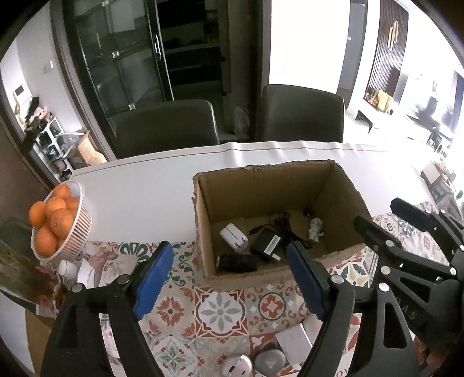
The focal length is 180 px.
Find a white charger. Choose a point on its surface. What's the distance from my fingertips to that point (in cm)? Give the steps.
Where the fingertips would meet: at (229, 243), depth ≈ 13.1 cm
White charger: at (231, 233), depth ≈ 29.3 cm
Ahead = object depth - fingertip depth = 29.3 - 13.1 = 16.2 cm
Right of the fingertips ≈ 0.3 cm
Down from the fingertips ≈ 2.6 cm
Straight-line distance = √(ahead² + right² + down²) = √(16.2² + 0.3² + 2.6²) = 16.4 cm
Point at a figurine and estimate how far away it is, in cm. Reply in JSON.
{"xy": [316, 223], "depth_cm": 31.9}
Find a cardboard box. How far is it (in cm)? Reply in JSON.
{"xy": [242, 197], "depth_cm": 29.8}
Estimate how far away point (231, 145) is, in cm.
50.7
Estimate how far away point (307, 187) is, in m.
0.303
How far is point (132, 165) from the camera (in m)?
0.494
